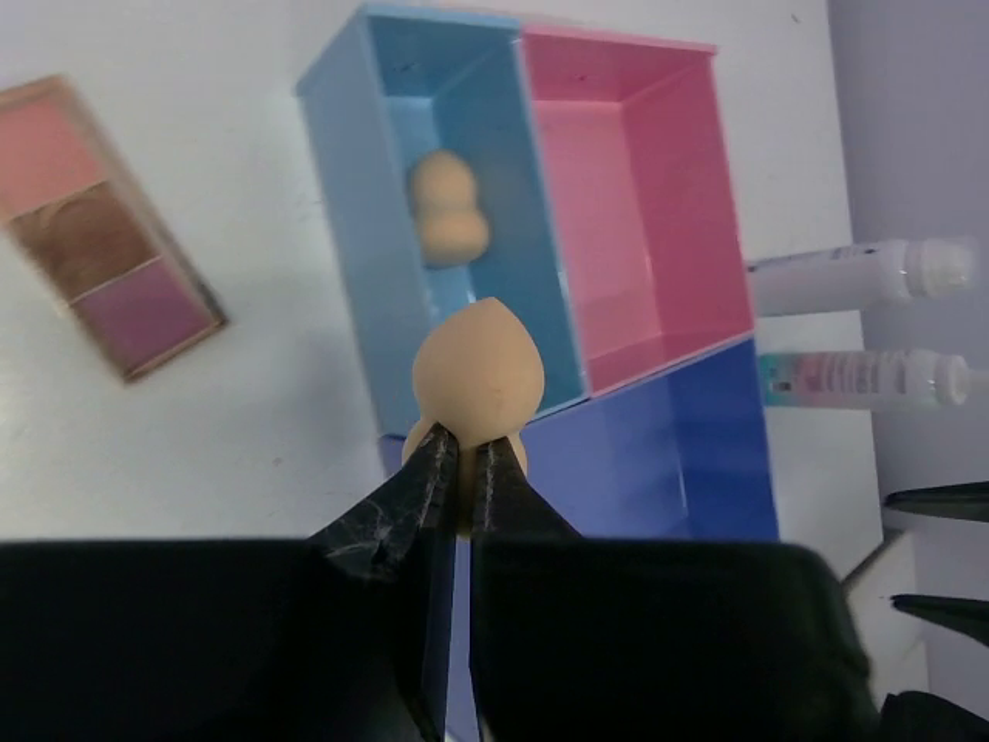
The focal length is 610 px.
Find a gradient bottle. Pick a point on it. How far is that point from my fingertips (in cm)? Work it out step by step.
Where the fingertips would meet: at (469, 444), depth ≈ 14.9 cm
Gradient bottle: at (866, 376), depth ≈ 42.7 cm
Forward = object depth − fingertip depth = 42.7 − 14.9 = 27.8 cm
Right of the fingertips ≈ 27.0 cm
Down from the fingertips ≈ -1.7 cm
Straight-line distance = √(forward² + right² + down²) = √(27.8² + 27.0² + (-1.7)²) = 38.8 cm
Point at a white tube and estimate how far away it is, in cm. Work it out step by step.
Location: (858, 279)
Opposite edges: (859, 243), (870, 307)
Span in the image = √((870 − 859)² + (307 − 243)²) = 65 px
Real span ≈ 4.2 cm
Distance from the camera = focal length × real span ÷ span in the image = 610 × 4.2 ÷ 65 = 39.4 cm
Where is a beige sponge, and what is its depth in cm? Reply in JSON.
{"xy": [476, 364], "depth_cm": 13.3}
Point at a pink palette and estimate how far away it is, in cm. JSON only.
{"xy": [105, 224], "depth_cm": 22.3}
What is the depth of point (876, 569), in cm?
62.7
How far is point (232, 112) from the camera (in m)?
0.256
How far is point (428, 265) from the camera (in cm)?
29.8
